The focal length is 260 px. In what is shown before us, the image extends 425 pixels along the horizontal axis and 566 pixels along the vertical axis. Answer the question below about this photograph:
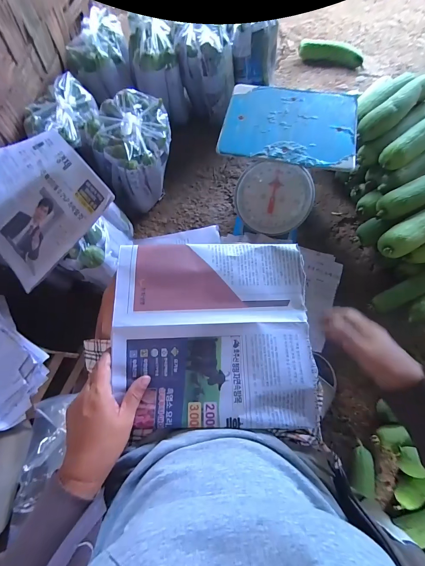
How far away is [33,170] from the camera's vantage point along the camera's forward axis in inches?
24.73

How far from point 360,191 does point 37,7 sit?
3.441 ft

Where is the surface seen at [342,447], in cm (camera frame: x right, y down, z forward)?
(30.1, 38.3, 60.3)

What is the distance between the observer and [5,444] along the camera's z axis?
1.742 feet

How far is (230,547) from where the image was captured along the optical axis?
187 millimetres

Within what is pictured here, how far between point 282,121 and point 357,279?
480 mm

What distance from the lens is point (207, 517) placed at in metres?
0.204

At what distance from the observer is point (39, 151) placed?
65.8cm

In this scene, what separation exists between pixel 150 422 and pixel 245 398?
0.124m

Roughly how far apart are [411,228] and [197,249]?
0.534 m

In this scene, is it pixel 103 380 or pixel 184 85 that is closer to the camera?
pixel 103 380

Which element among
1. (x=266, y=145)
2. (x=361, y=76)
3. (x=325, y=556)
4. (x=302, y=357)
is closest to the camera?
(x=325, y=556)

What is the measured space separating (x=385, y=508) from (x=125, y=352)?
0.647m

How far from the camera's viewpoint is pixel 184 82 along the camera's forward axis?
0.876 metres

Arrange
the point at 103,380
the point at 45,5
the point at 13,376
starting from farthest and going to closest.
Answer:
the point at 45,5 → the point at 13,376 → the point at 103,380

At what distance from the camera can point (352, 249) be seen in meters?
0.781

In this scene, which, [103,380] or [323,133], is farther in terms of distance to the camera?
[323,133]

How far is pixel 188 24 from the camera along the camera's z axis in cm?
78.9

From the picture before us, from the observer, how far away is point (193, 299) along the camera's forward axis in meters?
0.383

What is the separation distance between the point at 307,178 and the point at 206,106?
0.514 m

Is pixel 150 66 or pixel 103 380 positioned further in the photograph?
pixel 150 66

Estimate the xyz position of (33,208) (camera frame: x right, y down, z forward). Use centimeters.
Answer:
(-39.2, -16.3, 56.8)

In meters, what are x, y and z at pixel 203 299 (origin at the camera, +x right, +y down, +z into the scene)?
(-0.013, 0.024, 0.383)
